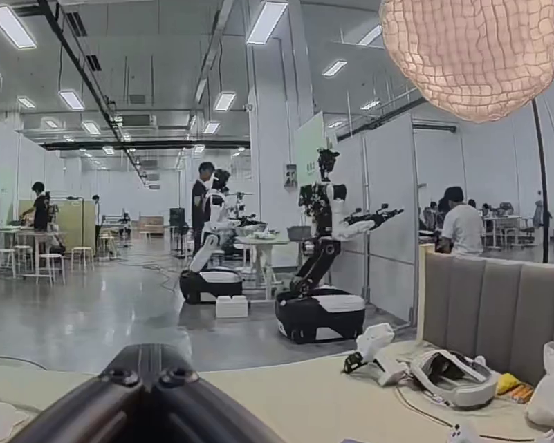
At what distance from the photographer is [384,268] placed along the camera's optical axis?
3789 mm

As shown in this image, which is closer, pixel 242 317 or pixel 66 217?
pixel 242 317

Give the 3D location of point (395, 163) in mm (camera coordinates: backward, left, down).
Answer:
(-3471, -1081, -492)

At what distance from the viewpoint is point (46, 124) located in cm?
699.7

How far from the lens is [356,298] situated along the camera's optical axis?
3.23 m

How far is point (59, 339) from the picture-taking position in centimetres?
278.6

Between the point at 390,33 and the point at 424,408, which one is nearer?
the point at 424,408

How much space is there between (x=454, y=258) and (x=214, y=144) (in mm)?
7475

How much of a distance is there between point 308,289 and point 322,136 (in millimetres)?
1870

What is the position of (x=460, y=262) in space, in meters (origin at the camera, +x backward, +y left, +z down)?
(-1.370, -0.682, 0.157)

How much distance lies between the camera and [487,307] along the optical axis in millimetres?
1226

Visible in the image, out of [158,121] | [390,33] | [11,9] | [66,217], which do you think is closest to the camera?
[390,33]

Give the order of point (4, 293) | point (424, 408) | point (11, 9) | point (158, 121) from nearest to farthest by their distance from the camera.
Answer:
point (424, 408) → point (11, 9) → point (4, 293) → point (158, 121)

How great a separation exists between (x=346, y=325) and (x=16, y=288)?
4.26m

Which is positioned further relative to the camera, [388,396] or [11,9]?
[11,9]

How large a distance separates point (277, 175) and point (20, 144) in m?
5.27

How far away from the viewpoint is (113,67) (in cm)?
813.3

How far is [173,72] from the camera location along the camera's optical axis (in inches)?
337.03

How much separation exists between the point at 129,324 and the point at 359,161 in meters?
2.88

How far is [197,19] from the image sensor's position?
7172 mm

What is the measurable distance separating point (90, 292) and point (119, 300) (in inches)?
26.22

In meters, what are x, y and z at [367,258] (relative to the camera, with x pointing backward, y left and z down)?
(-4.150, -0.968, 0.395)

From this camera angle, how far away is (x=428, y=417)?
94.3cm
